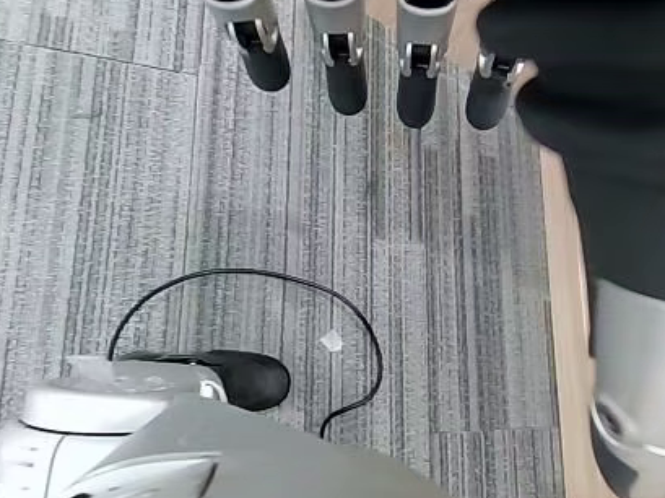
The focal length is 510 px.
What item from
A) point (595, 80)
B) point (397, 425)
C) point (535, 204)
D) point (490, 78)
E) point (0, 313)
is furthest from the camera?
point (535, 204)

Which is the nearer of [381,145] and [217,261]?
[217,261]

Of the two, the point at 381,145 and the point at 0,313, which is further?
the point at 381,145

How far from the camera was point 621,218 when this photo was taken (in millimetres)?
65

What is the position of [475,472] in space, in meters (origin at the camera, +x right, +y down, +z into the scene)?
(0.188, 0.294, 0.654)

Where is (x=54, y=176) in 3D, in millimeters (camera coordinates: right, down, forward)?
(-300, -79, 584)

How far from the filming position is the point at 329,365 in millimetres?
629

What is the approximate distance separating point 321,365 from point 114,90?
1.326 ft

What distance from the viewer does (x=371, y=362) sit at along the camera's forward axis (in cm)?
64.5

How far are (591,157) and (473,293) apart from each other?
0.667 meters

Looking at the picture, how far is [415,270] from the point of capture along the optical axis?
0.685 meters

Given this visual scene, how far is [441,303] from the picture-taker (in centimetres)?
68.7

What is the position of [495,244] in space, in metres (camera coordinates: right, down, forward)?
(0.239, -0.007, 0.729)

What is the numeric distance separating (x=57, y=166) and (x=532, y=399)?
66.5cm

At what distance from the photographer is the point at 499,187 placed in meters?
0.750

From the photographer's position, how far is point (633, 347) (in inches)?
3.01

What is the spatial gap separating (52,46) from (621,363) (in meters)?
0.687

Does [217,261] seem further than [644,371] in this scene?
Yes

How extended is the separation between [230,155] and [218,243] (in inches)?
4.41

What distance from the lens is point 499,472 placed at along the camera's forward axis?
664mm

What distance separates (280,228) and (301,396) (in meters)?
0.206

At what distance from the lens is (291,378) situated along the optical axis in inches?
24.16

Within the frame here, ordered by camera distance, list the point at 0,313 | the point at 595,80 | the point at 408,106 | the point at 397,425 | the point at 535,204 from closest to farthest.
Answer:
the point at 595,80, the point at 408,106, the point at 0,313, the point at 397,425, the point at 535,204
